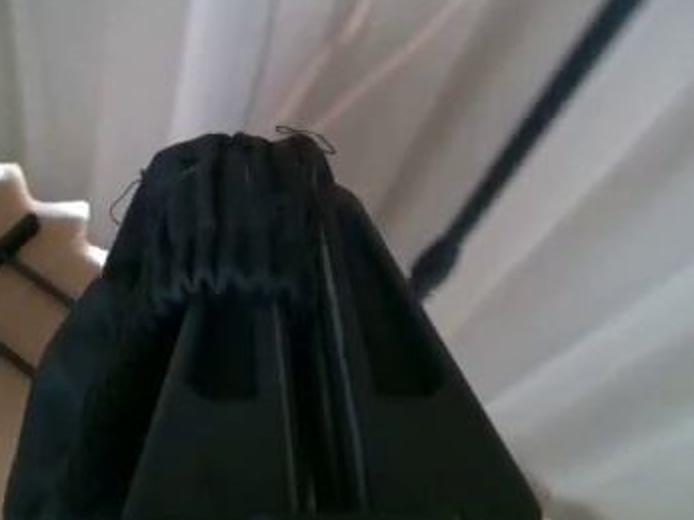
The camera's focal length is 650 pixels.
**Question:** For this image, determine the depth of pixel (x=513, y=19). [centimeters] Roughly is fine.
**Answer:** 70 cm

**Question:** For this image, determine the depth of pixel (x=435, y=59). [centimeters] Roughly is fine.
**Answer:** 78 cm

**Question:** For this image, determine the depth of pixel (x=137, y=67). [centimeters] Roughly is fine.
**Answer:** 97 cm

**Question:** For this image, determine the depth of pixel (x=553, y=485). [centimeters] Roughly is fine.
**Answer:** 125 cm

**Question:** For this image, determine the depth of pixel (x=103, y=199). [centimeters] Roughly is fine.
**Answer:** 126 cm

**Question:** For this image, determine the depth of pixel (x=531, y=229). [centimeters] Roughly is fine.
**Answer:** 90 cm

